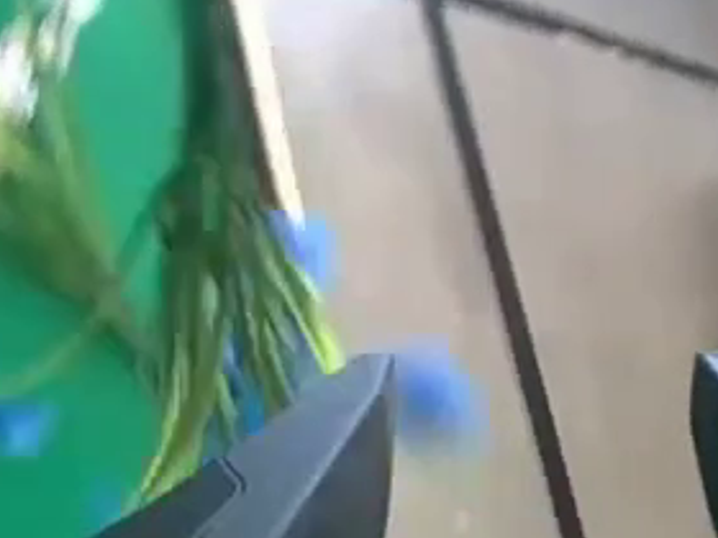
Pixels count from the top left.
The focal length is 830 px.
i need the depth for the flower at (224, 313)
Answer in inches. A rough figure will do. 18in
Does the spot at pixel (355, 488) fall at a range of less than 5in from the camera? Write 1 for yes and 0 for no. 1
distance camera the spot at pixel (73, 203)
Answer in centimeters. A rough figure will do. 41cm
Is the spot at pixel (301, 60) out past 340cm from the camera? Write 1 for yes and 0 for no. 0
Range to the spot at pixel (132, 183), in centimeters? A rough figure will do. 45cm
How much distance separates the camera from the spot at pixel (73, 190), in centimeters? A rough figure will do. 42cm
